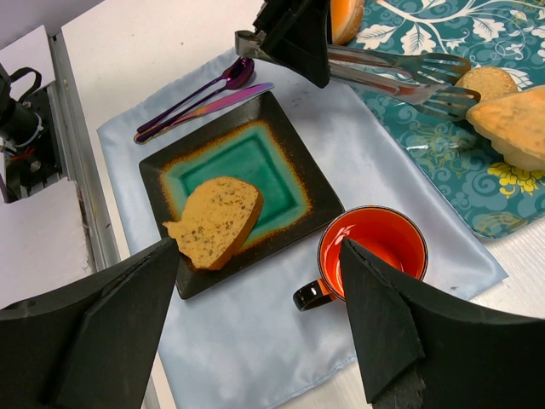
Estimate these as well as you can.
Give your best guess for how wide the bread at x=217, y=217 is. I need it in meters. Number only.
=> 0.109
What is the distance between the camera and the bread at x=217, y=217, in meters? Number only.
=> 0.382
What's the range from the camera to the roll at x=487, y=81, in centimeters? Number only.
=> 35.5
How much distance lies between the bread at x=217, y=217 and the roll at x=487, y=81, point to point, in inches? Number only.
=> 13.0
